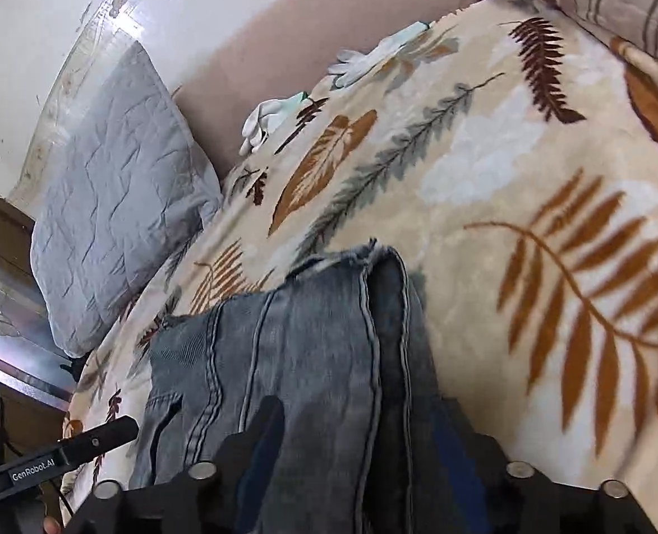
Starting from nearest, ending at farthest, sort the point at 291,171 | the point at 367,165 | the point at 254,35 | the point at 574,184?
the point at 574,184 < the point at 367,165 < the point at 291,171 < the point at 254,35

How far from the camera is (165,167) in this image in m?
0.484

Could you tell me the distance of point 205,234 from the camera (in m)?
0.501

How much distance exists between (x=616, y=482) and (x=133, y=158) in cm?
63.8

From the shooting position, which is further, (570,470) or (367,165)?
(367,165)

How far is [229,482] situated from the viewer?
0.069m

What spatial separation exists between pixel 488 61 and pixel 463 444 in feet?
1.204

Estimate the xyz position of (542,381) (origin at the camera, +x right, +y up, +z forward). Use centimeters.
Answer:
(9.4, -4.8, 12.5)

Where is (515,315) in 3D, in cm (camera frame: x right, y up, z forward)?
(9.2, -2.2, 15.2)

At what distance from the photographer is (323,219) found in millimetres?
301

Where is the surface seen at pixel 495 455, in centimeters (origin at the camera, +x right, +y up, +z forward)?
(4.1, -4.6, 6.9)

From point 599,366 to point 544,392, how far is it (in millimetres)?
28

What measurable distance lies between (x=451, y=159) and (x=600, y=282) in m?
0.155

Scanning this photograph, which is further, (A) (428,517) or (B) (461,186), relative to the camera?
(B) (461,186)

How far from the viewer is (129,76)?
18.59 inches

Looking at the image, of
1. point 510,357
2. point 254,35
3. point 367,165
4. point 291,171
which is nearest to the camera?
point 510,357

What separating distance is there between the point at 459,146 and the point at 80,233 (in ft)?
2.186

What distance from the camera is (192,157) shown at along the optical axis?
0.522 meters

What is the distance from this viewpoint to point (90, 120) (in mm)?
490

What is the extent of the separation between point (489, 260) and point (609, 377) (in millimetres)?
94

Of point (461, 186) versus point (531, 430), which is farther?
point (461, 186)

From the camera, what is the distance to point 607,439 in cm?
9.1

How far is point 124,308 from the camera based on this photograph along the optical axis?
0.609 meters
